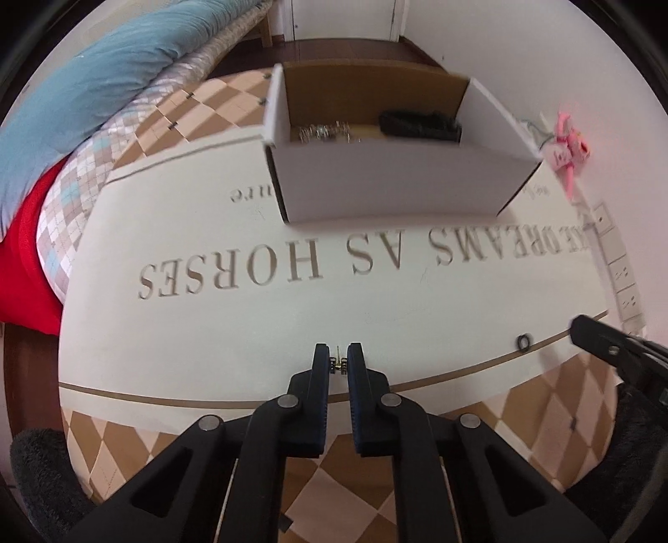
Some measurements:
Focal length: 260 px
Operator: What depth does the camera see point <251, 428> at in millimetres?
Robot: 65
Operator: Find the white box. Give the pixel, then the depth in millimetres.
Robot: <392, 179>, 141 mm
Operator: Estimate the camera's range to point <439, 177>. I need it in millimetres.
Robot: 140
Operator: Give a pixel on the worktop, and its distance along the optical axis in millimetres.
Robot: <209, 334>, 147 mm
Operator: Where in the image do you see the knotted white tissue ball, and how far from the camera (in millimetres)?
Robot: not in this picture
